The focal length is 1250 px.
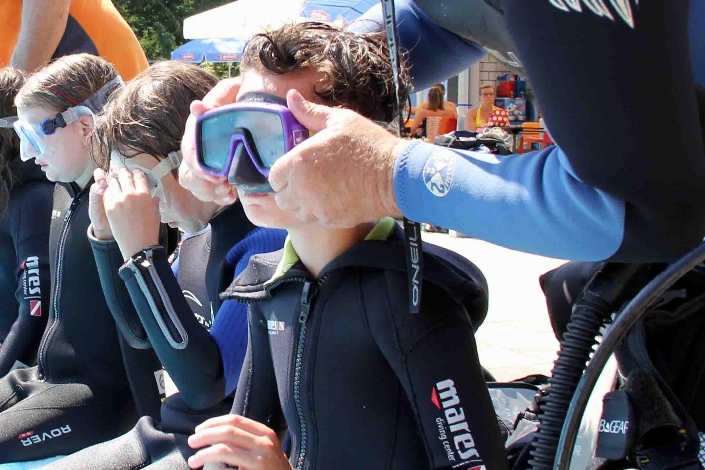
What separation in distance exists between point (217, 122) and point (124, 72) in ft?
9.81

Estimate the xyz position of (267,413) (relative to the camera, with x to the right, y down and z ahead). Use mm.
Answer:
(-181, 376, 2652)

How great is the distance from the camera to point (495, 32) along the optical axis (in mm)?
1858

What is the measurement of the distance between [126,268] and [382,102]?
2.57ft

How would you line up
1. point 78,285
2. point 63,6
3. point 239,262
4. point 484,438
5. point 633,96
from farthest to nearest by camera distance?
point 63,6 > point 78,285 > point 239,262 > point 484,438 > point 633,96

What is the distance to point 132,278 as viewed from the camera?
9.67 feet

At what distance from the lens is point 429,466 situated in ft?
7.47

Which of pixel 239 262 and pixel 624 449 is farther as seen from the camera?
pixel 239 262

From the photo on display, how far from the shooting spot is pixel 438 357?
7.46ft

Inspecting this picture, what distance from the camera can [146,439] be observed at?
341 centimetres

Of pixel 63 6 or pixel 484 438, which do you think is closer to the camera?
pixel 484 438

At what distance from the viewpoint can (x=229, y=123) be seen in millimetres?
2030

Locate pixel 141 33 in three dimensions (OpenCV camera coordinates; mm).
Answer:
(-5838, -5594, 34131)

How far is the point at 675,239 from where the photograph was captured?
1542 mm

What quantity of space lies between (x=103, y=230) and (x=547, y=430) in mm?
1874

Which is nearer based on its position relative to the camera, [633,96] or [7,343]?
[633,96]

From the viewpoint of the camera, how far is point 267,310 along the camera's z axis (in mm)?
2552

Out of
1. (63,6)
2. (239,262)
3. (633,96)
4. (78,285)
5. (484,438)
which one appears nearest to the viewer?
(633,96)

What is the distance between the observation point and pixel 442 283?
232 centimetres

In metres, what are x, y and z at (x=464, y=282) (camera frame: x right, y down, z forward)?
(0.20, 0.09, 2.36)

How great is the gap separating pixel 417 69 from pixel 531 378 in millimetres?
1019

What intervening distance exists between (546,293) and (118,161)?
161 cm

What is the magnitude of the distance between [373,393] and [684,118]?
1.01 metres
